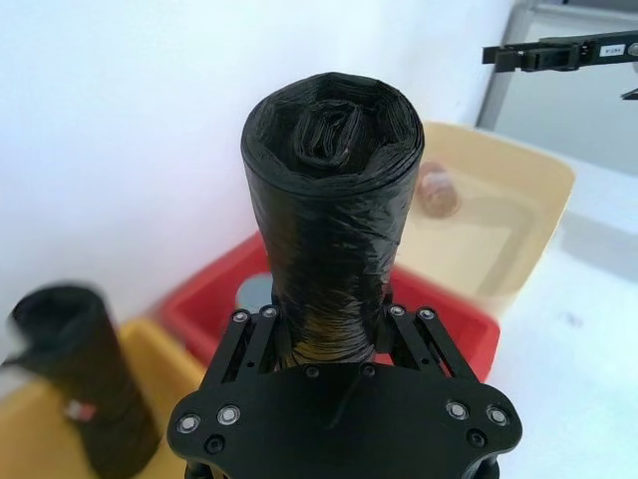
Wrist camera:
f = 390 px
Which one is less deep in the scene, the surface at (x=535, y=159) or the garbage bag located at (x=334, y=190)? garbage bag located at (x=334, y=190)
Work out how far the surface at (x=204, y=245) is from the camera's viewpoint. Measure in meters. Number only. 0.348
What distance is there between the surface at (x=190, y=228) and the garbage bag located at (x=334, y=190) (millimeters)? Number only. 265
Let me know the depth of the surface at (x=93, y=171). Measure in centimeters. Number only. 23.6
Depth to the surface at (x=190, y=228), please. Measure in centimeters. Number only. 32.5
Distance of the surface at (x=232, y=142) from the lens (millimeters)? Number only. 322
